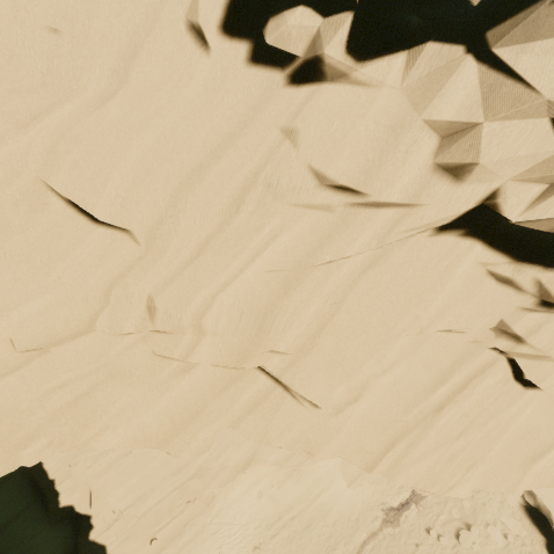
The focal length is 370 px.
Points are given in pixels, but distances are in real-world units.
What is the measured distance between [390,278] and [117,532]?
2028 cm

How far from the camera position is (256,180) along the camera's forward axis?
6.45 meters

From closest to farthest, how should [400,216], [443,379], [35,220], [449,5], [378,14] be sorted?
[449,5] < [378,14] < [400,216] < [35,220] < [443,379]

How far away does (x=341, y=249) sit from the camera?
6341 millimetres

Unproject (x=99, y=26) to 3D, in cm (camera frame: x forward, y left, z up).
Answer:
(663, 314, 443)

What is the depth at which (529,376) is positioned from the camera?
9.47 meters

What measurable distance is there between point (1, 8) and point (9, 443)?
7.64 m

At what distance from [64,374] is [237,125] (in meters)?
5.66

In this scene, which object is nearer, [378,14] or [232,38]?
[378,14]

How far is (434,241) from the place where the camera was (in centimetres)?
690

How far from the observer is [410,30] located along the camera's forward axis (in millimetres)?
5191

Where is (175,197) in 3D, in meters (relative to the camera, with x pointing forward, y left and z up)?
(6.53, 1.78, 1.39)

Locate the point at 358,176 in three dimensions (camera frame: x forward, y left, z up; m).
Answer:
(5.78, -1.27, 1.55)

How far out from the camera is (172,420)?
766 cm

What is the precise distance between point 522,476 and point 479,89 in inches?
388

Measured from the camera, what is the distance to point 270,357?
772cm

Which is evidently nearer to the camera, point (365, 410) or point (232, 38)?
point (232, 38)

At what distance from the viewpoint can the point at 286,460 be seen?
68.2 feet

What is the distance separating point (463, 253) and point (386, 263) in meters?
1.47

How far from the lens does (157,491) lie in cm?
1904

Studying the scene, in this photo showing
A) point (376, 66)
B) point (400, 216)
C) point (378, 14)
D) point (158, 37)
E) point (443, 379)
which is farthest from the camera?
point (443, 379)

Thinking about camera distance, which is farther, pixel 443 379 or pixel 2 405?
pixel 443 379

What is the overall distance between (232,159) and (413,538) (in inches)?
917
